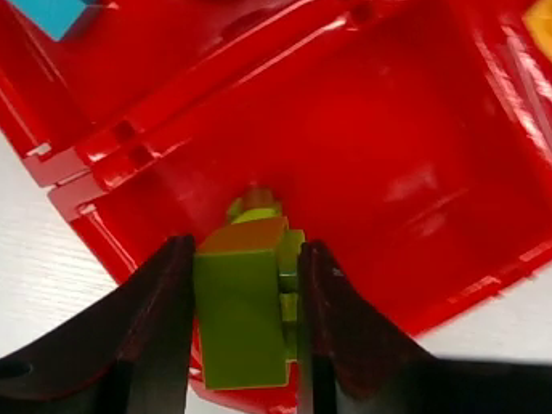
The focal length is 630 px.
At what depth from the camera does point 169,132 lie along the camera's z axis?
209mm

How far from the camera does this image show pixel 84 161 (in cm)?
21.2

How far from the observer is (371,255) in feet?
0.96

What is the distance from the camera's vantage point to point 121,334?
89 mm

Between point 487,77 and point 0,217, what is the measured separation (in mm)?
227

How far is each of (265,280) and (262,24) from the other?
0.10 meters

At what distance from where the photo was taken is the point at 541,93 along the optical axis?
0.694ft

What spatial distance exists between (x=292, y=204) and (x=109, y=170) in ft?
0.36

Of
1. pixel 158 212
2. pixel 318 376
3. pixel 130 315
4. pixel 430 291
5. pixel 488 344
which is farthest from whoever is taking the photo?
pixel 488 344

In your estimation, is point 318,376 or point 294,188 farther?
point 294,188

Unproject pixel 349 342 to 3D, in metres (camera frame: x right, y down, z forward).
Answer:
(0.010, 0.018, 0.087)

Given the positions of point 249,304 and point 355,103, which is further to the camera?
point 355,103

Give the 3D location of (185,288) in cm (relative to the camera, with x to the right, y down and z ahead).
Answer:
(-1.8, 1.6, 12.6)

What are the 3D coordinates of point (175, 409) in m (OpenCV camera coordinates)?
(-0.019, 0.038, 0.117)

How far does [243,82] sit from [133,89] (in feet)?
0.30

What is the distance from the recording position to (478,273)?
237mm

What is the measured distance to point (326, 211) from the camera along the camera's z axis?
0.30 m

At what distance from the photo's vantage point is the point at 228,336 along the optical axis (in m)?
0.14

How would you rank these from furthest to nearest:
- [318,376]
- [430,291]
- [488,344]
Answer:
[488,344], [430,291], [318,376]

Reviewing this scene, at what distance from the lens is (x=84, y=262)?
0.31 meters

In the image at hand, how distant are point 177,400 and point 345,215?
193 millimetres

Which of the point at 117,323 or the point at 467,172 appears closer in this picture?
the point at 117,323

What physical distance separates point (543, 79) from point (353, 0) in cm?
7.0
